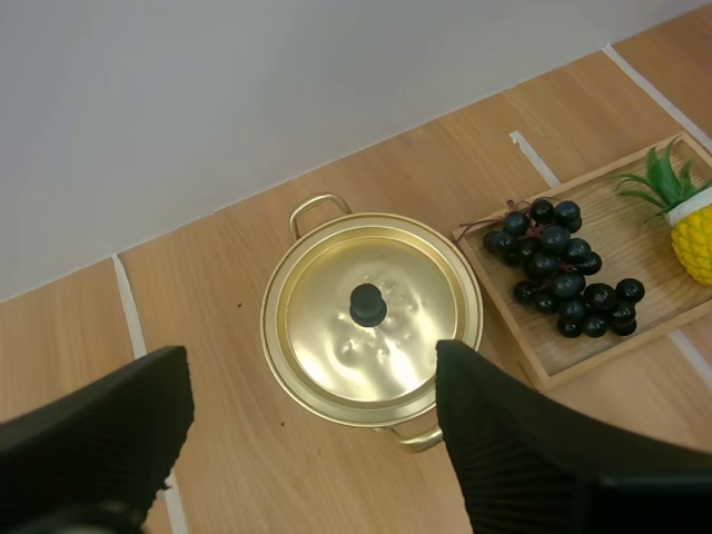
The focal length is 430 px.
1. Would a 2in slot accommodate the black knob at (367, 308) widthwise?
yep
